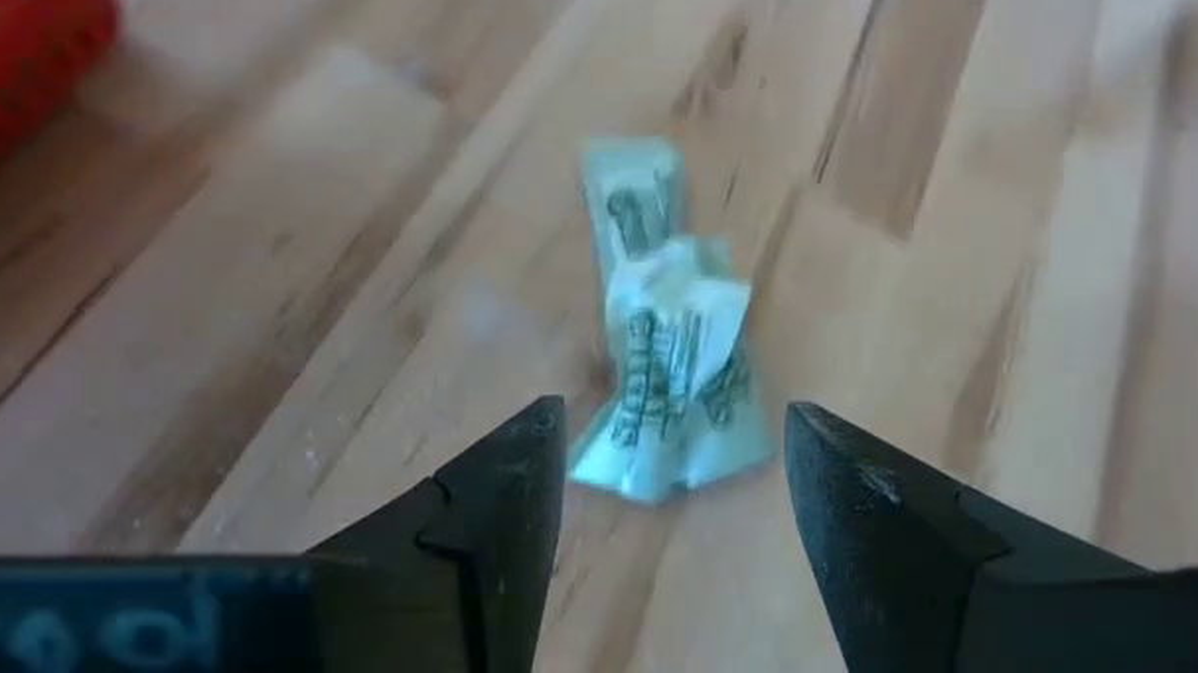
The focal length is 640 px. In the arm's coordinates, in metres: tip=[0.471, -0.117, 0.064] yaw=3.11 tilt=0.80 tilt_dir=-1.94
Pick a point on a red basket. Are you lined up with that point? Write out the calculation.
Red basket: at (54, 8)
Where the gripper would land, going straight down: (599, 480)
Error right in the image ≈ -0.126 m
Error up in the image ≈ 0.086 m
Image right, in the arm's axes = (cos(yaw), sin(yaw)) = (cos(3.11), sin(3.11)) = (-1.000, 0.032)
Image up, in the arm's axes = (-sin(yaw), cos(yaw)) = (-0.032, -1.000)
Move = error right × image right + error up × image up = -0.126 × (-1.000, 0.032) + 0.086 × (-0.032, -1.000) = (0.123, -0.090) m
Goal = tip + move = (0.471, -0.117) + (0.123, -0.090) = (0.594, -0.207) m
Length of the move = √(0.123² + (-0.090)²) = 0.152 m
Lined up (within 0.02 m)? 0.152 ≥ 0.02, so no
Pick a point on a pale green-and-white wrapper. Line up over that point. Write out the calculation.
Pale green-and-white wrapper: at (675, 433)
Where the gripper would land, going straight down: (599, 480)
Error right in the image ≈ 0.018 m
Error up in the image ≈ 0.012 m
Image right, in the arm's axes = (cos(yaw), sin(yaw)) = (cos(3.11), sin(3.11)) = (-1.000, 0.032)
Image up, in the arm's axes = (-sin(yaw), cos(yaw)) = (-0.032, -1.000)
Move = error right × image right + error up × image up = 0.018 × (-1.000, 0.032) + 0.012 × (-0.032, -1.000) = (-0.018, -0.011) m
Goal = tip + move = (0.471, -0.117) + (-0.018, -0.011) = (0.453, -0.128) m
Length of the move = √((-0.018)² + (-0.011)²) = 0.021 m
Lined up before the move (within 0.02 m)? 0.021 ≥ 0.02, so no
